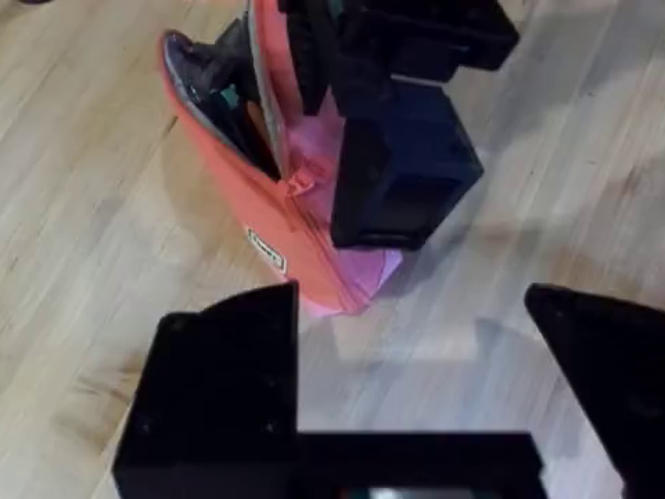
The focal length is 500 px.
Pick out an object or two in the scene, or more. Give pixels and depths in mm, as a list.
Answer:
- bag (276, 222): 297 mm

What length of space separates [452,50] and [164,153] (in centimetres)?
28.9

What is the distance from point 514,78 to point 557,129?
5.3 centimetres

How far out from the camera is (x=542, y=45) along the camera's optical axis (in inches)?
16.07

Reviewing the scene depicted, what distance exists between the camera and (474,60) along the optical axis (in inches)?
7.22

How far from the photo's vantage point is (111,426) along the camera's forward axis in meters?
0.341

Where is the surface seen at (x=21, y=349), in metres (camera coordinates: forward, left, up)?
(0.362, 0.233, -0.075)

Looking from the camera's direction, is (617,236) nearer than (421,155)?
No

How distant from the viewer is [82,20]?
0.454 metres

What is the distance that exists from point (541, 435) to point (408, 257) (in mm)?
140

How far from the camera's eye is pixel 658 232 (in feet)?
1.170

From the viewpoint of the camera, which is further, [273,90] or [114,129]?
[114,129]

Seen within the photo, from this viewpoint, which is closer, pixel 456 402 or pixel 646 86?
pixel 456 402

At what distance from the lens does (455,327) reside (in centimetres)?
34.6

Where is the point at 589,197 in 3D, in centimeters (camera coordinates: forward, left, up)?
(36.8, -18.0, 3.6)

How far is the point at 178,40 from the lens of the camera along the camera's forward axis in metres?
0.348

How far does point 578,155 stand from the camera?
378 mm

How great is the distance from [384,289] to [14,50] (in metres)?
0.403
